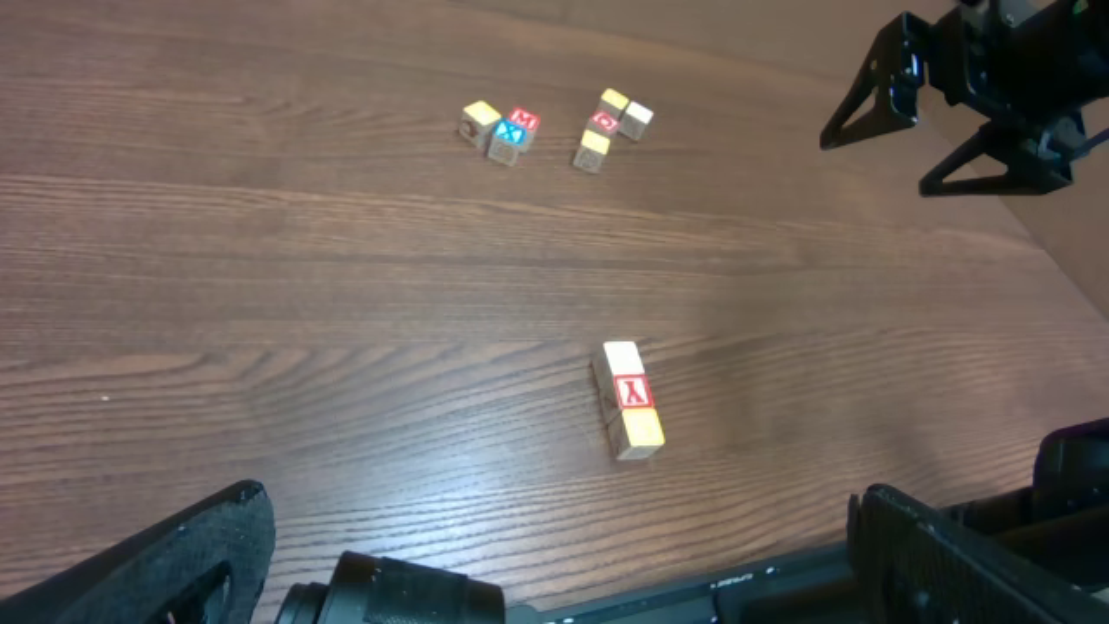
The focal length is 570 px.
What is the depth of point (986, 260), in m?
0.823
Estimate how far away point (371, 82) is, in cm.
60.6
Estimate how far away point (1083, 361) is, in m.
0.753
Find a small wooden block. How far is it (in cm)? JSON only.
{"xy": [479, 113], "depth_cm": 58.6}
